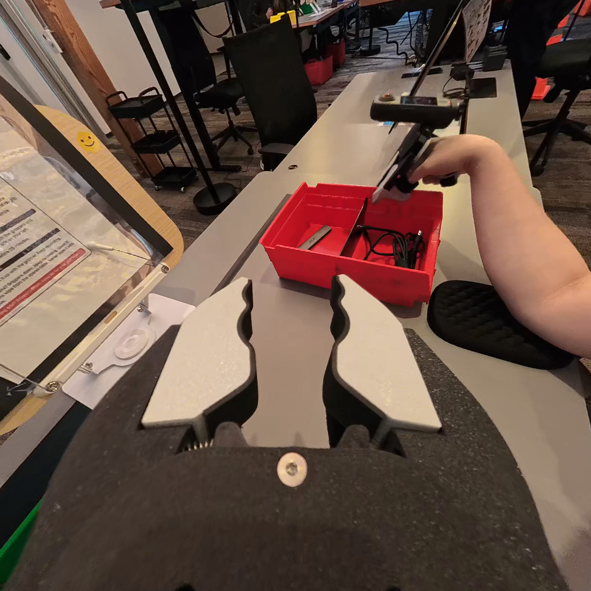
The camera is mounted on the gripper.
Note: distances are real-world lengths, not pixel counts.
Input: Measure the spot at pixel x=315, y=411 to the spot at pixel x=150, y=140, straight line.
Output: 273.4 cm
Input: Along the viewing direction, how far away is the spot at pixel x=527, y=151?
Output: 183.9 cm
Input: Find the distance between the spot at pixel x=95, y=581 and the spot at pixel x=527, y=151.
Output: 274.7 cm
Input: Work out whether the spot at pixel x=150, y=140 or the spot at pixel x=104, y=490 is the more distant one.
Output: The spot at pixel x=150, y=140
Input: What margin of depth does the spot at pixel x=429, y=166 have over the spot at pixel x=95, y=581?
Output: 35.5 cm
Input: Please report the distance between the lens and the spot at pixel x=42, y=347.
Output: 28.3 cm
